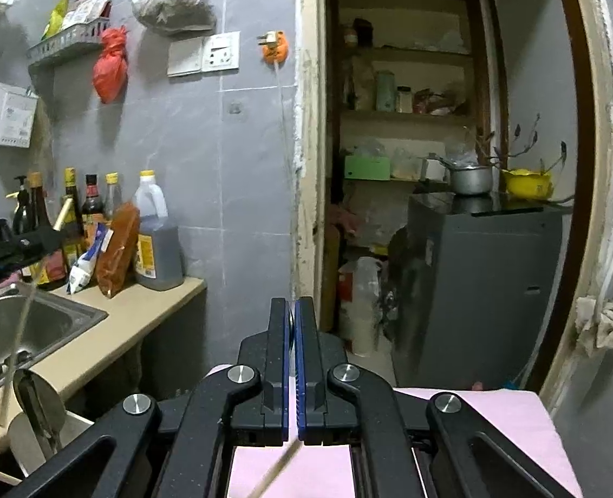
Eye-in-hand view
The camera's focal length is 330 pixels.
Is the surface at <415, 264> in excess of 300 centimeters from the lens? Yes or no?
No
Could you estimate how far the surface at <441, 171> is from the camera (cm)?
About 171 centimeters.
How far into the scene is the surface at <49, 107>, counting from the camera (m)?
About 0.68 meters.
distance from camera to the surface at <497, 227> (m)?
About 0.93 meters from the camera.
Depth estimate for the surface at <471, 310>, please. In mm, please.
Around 1008 millimeters.
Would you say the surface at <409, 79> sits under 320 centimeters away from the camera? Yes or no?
Yes
